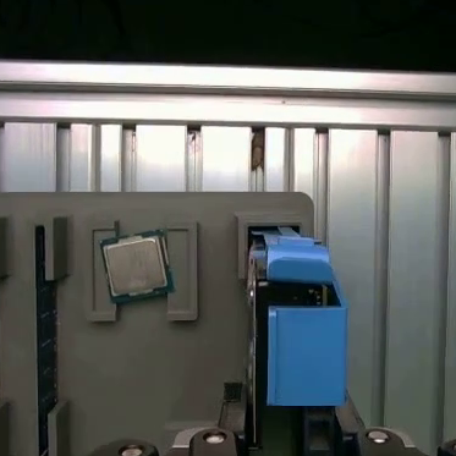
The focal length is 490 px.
[request] If the image were rotated 180 degrees, which side would the grey parts holder @ (138, 369) be on, right or left?
[a] left [b] right
[reply] b
[request] Suppose the arm on whichever side of the frame is closer handles the grey parts holder @ (138, 369). Is that the right-side arm?
[a] yes [b] no
[reply] b
